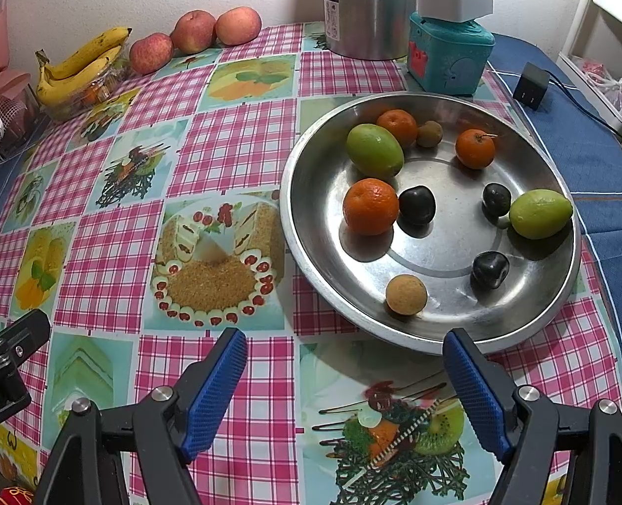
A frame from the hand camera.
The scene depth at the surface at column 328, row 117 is 9.4in.
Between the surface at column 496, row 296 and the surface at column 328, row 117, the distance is 7.6in.
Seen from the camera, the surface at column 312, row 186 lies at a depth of 9.1in.
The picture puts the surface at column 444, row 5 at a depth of 7.8in.
